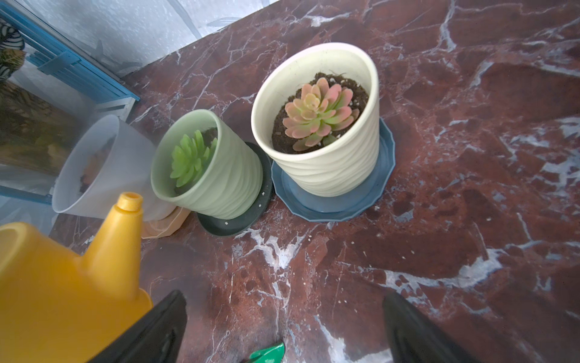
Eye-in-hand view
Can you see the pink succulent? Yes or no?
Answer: yes
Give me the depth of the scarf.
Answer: no scarf in view
